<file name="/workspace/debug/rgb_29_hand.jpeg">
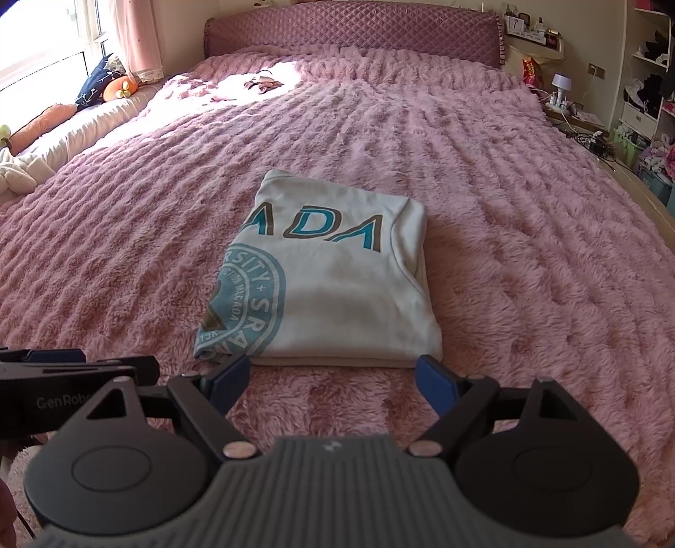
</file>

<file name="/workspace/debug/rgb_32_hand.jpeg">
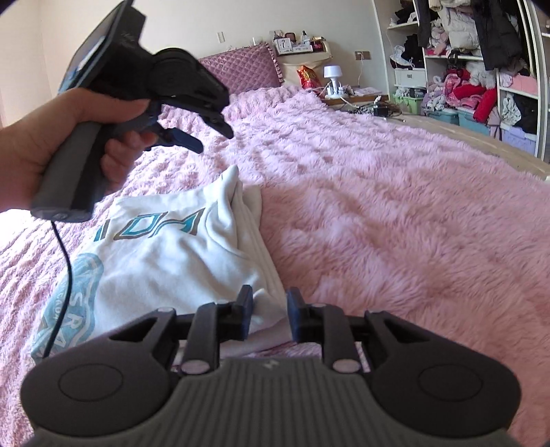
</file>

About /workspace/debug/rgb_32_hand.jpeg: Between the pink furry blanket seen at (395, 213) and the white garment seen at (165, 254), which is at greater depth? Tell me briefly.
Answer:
It's the pink furry blanket.
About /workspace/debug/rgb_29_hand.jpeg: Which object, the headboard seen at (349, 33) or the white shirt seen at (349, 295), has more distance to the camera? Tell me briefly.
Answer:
That's the headboard.
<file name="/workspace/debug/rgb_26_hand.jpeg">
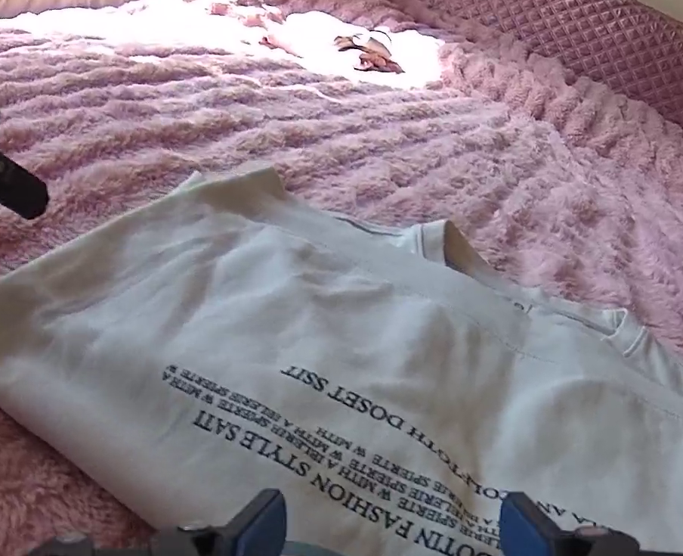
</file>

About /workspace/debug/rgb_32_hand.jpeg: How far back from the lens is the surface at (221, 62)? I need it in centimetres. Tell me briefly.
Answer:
Depth: 159.9 cm.
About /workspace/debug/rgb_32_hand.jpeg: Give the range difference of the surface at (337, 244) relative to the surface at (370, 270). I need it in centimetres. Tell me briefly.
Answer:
About 3.9 cm further away.
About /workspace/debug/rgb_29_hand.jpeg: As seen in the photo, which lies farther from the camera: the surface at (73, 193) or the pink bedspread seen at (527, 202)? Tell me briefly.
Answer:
The surface at (73, 193).
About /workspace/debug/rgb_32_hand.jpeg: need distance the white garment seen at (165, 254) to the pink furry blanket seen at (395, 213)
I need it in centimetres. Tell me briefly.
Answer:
About 23.2 cm.
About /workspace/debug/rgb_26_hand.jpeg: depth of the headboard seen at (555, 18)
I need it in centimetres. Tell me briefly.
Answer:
Somewhere near 170.6 cm.
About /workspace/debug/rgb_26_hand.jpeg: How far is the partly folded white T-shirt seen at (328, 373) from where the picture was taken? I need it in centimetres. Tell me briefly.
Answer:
Depth: 25.8 cm.
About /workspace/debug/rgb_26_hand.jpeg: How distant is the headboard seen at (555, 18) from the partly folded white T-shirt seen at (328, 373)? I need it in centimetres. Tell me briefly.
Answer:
187.3 cm
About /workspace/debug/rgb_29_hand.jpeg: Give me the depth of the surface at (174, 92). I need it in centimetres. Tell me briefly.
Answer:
Roughly 124.6 cm from the viewpoint.
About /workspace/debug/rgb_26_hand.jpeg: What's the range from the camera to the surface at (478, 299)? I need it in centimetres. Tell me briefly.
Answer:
The surface at (478, 299) sits about 38.2 cm away.
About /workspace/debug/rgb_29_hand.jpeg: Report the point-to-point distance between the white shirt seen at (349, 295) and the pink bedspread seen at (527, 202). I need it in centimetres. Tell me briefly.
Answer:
Best guess: 41.0 cm.
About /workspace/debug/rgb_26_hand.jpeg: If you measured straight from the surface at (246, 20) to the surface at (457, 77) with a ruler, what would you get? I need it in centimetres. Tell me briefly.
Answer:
That's roughly 57.2 cm.
